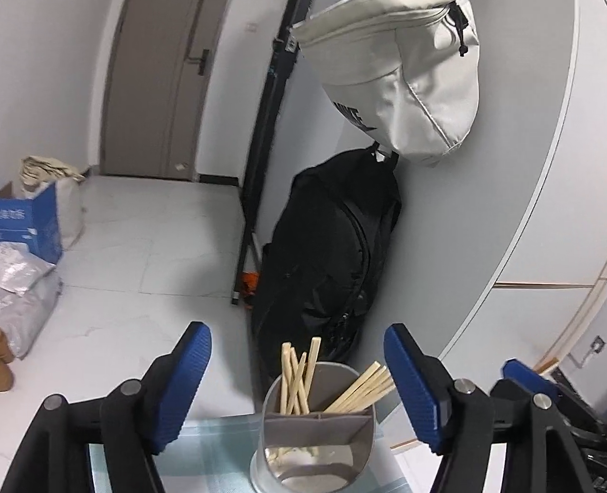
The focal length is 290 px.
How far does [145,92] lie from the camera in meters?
1.757

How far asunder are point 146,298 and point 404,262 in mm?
987

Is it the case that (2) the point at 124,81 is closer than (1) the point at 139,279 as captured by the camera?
No

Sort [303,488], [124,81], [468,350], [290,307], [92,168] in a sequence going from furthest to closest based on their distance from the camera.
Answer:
[92,168], [124,81], [290,307], [468,350], [303,488]

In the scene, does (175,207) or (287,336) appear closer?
(287,336)

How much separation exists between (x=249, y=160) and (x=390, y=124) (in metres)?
1.988

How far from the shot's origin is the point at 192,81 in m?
1.837

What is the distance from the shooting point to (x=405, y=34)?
22.1 cm

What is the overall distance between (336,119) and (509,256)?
1.887 ft

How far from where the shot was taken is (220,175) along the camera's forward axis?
7.533ft

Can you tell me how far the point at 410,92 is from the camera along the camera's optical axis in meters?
0.289

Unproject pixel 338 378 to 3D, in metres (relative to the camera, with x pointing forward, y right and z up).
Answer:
(0.263, 0.035, -0.127)

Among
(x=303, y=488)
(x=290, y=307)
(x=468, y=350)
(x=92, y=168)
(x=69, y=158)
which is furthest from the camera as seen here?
(x=92, y=168)

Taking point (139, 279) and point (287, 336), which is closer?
point (287, 336)

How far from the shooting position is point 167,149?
6.738ft

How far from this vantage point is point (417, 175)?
0.425m

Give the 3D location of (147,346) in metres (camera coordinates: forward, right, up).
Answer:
(0.841, -0.520, -0.332)

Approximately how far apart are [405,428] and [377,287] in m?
0.337

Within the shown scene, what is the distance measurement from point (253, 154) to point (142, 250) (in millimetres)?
1126

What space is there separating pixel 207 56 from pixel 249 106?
53.6 centimetres

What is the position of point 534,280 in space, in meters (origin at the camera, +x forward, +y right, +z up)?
(0.357, 0.367, -0.050)

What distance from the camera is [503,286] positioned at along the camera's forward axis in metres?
0.328

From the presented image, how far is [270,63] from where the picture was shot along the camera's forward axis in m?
1.749
